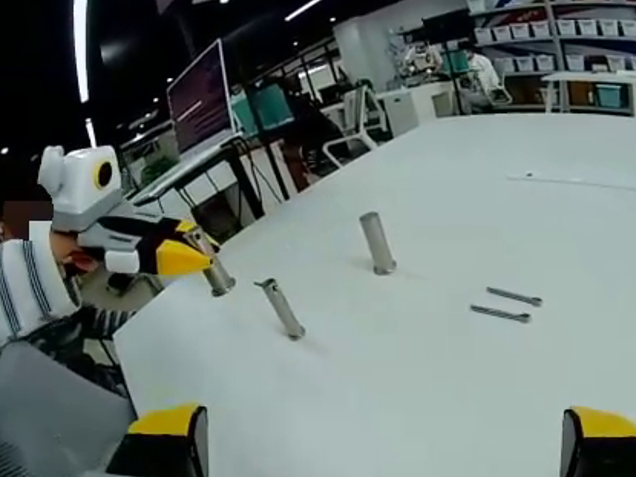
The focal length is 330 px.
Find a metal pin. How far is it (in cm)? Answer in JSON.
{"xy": [373, 230], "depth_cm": 32.0}
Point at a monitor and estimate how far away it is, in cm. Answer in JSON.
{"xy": [199, 92], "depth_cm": 63.8}
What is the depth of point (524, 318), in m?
0.232
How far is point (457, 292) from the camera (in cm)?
28.7
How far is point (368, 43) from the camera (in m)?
5.040
